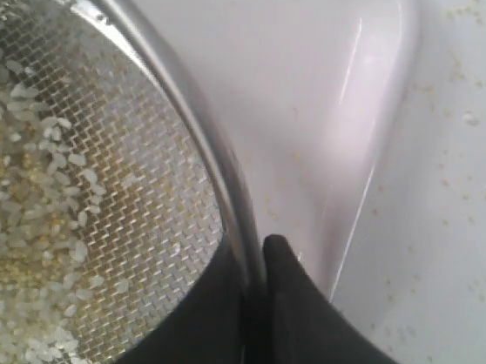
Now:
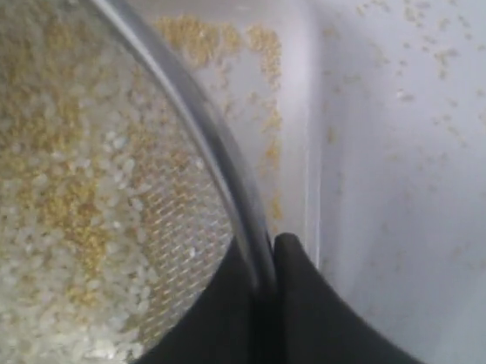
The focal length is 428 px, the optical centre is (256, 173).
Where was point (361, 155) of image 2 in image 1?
[409, 172]
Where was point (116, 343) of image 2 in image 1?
out of view
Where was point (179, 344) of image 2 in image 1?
on the gripper
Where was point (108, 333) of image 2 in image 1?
out of view
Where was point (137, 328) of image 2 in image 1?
out of view
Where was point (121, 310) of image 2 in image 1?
hidden
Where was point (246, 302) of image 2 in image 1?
on the gripper
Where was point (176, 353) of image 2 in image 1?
on the gripper
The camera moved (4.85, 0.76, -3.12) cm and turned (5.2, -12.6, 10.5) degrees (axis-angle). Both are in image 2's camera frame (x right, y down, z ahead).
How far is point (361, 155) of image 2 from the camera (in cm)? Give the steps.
Same point in image 1: (409, 172)
Lens distortion: small
Corrected for the turn = (409, 172) rotated by (-5.2, 12.6, -10.5) degrees = (527, 173)
Shift in x = 527 - 361 = 166 px
Pixels from centre = 527 - 256 = 271 px
Depth = (focal length · move right - pixels from centre · move ahead) / shift = (428 · 4.85 - 271 · (-3.12)) / 166 = (2075.8 - (-845.52)) / 166 = 2921.32 / 166 = 17.6 cm
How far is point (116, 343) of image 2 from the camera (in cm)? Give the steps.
Same point in image 1: out of view, so can't triangulate
Depth by eye ≈ 13.3 cm
